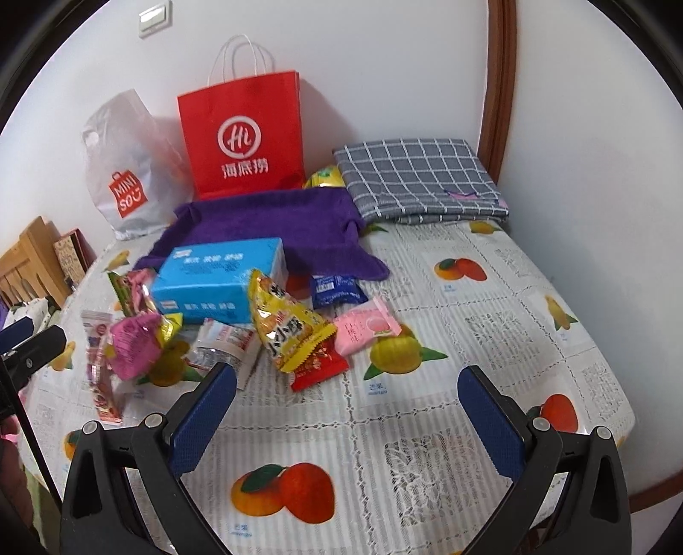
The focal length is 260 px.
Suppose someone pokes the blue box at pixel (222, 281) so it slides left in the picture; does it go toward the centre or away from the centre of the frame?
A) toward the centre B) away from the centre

B

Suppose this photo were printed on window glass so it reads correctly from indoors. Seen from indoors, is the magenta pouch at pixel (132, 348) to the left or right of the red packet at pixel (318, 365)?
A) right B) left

B

